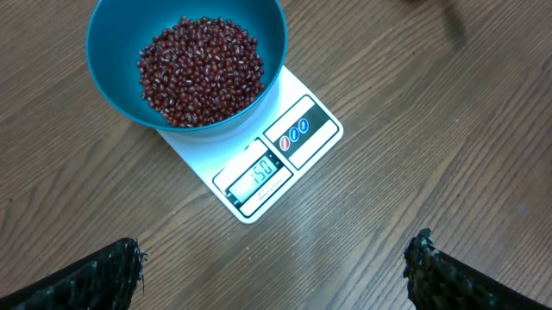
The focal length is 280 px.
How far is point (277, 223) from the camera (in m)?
0.303
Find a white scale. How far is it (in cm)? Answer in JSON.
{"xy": [250, 162], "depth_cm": 29.7}
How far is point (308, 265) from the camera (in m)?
0.295
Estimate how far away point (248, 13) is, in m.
0.288
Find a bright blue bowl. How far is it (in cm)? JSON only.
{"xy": [127, 21], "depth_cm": 26.3}
